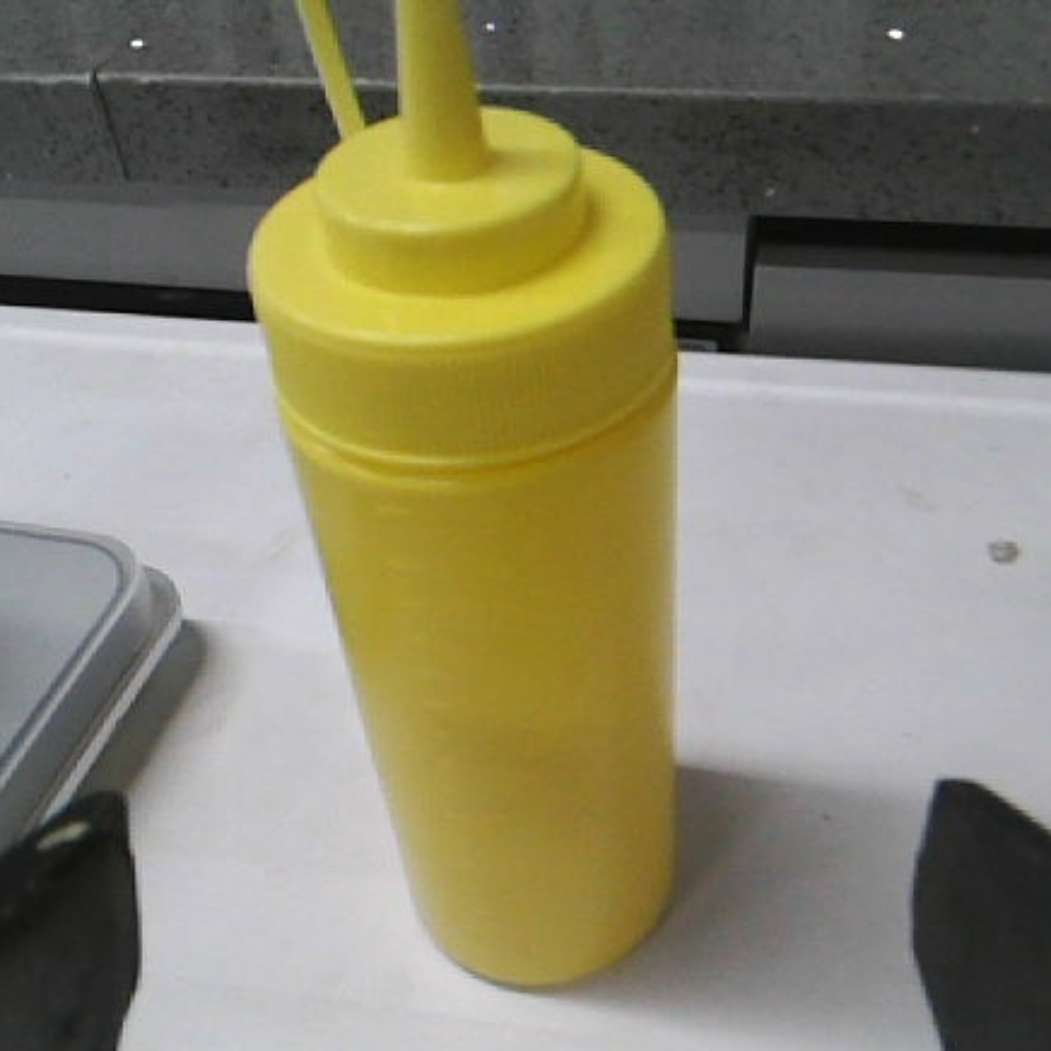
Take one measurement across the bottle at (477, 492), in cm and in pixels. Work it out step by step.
Real size ≈ 5.7 cm
Opposite edges: (315, 532), (673, 444)
Size in pixels = √((673 − 315)² + (532 − 444)²) = 369 px
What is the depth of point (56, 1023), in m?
0.095
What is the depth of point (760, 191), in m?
0.378
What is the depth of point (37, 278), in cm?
49.0
